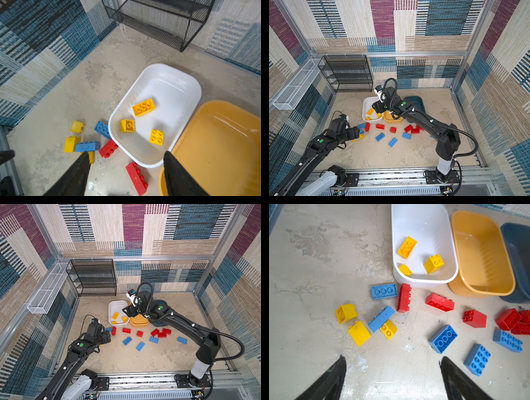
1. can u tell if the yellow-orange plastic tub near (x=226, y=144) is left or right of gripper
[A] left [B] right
B
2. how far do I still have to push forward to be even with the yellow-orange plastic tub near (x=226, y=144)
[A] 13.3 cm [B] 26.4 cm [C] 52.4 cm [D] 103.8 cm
A
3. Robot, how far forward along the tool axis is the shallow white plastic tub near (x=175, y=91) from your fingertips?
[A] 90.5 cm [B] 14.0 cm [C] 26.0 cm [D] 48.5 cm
C
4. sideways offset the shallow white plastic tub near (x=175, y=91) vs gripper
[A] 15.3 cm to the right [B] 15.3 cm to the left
A
